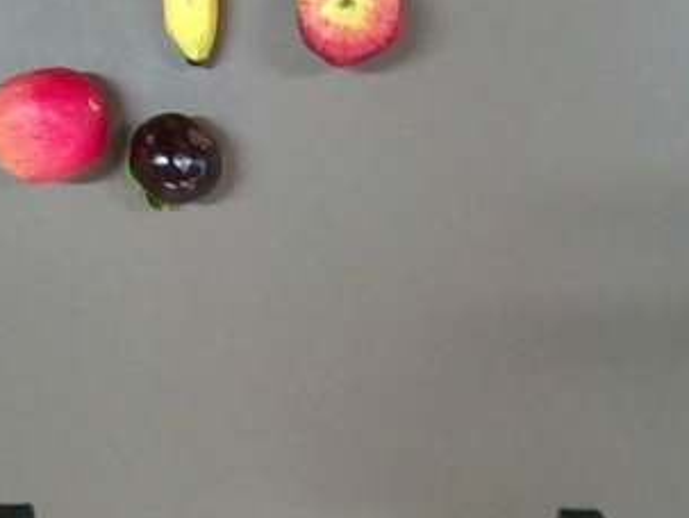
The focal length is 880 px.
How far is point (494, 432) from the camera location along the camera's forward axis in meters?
0.63

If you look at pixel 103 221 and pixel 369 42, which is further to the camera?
pixel 103 221

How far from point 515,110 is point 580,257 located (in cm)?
11.2

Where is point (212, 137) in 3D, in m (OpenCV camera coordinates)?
(-0.086, -0.080, 0.575)

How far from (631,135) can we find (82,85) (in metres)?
0.36

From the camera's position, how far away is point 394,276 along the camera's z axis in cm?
61.6

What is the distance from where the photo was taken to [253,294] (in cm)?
62.3

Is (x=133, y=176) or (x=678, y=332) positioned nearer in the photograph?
(x=133, y=176)

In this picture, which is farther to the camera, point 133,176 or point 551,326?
point 551,326

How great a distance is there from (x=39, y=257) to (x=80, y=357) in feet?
0.25

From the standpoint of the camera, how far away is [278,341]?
0.63 m

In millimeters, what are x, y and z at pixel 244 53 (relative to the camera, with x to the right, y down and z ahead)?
(-68, -140, 595)

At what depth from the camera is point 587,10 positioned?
578mm

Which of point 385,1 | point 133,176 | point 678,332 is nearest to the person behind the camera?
point 385,1

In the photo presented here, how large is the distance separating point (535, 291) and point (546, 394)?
0.07 metres

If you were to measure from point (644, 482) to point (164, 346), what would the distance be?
0.36m

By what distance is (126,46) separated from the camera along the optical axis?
0.60 metres

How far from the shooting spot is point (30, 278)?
24.75 inches

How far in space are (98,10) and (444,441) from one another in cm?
38.6

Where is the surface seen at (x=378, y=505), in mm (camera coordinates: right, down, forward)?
(25, 178, 646)

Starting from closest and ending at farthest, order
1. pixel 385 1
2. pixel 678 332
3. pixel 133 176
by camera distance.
pixel 385 1 < pixel 133 176 < pixel 678 332

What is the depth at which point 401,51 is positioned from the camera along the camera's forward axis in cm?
58.9

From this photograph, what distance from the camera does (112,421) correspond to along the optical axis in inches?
25.38
